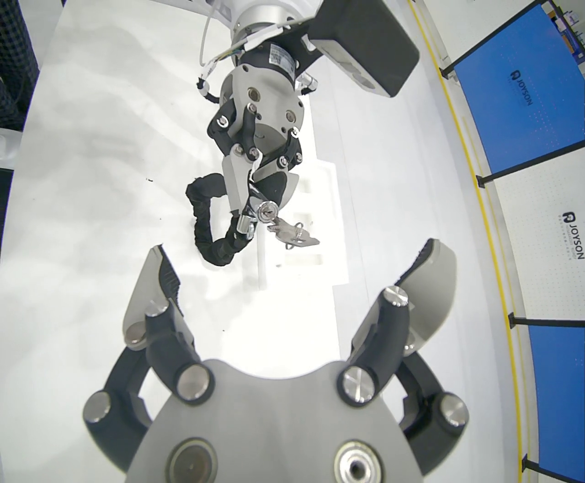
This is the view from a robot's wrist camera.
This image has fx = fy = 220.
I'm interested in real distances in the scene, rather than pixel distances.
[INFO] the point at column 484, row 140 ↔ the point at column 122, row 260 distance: 2775 mm
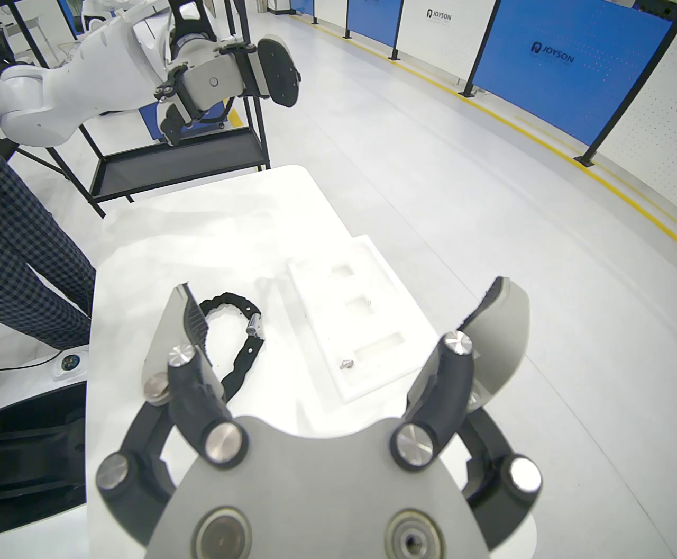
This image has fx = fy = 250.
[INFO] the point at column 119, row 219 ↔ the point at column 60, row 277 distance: 370 mm
